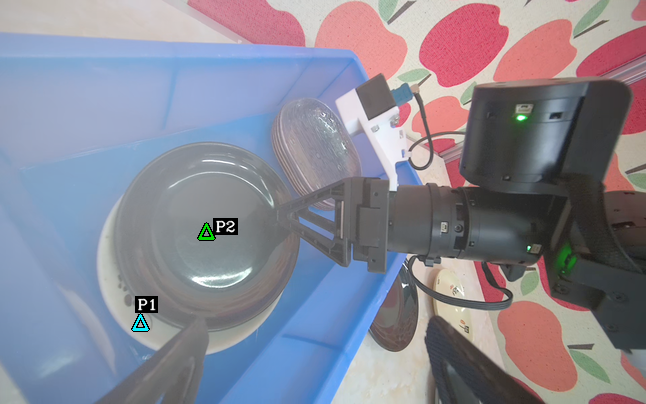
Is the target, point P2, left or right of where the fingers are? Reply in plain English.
For point P2, it's left.
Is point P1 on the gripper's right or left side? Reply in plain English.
Point P1? left.
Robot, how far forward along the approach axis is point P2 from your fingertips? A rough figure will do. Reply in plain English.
Looks like 10 centimetres.
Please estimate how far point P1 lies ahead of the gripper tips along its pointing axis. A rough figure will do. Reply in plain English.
Roughly 4 centimetres ahead of the tips.
